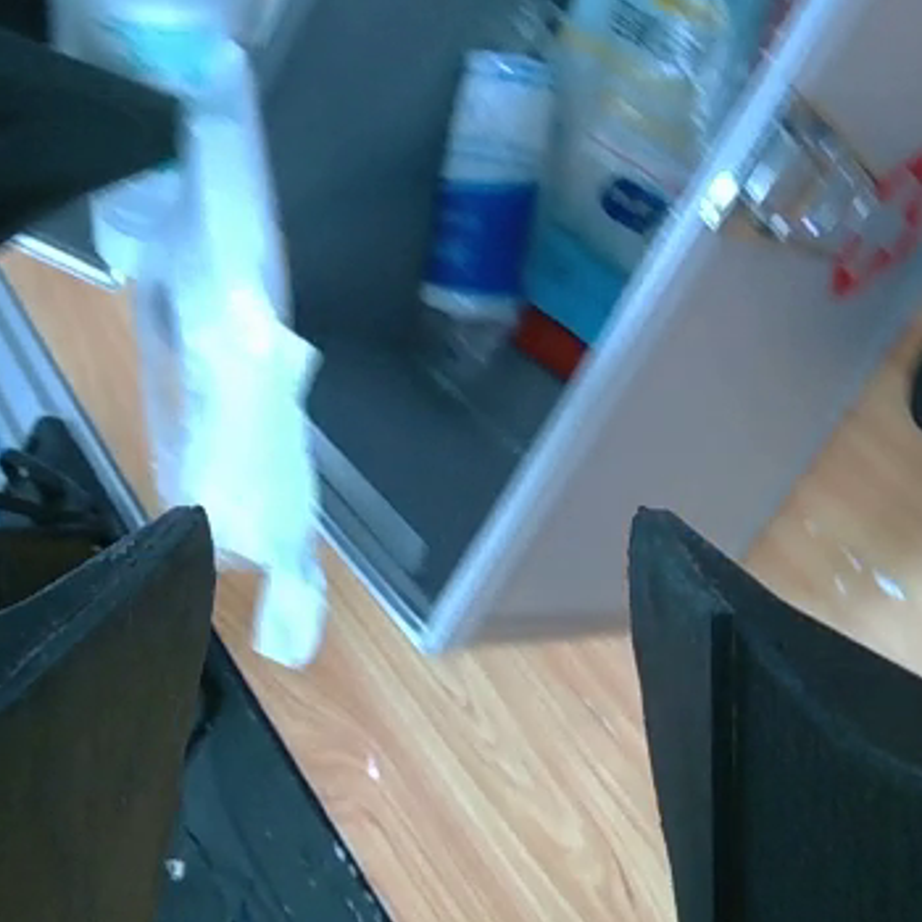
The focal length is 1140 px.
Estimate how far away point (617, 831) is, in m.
0.345
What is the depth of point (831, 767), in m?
0.069
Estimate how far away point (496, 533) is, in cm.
24.1
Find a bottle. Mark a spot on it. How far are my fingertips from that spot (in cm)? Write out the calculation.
Where the fingertips would meet: at (418, 533), depth ≈ 14.9 cm
Bottle: at (509, 88), depth ≈ 34.5 cm
Ahead = object depth - fingertip depth = 34.5 - 14.9 = 19.6 cm
Right of the fingertips ≈ 2.0 cm
Down from the fingertips ≈ -10.9 cm
Straight-line distance = √(ahead² + right² + down²) = √(19.6² + 2.0² + (-10.9)²) = 22.5 cm
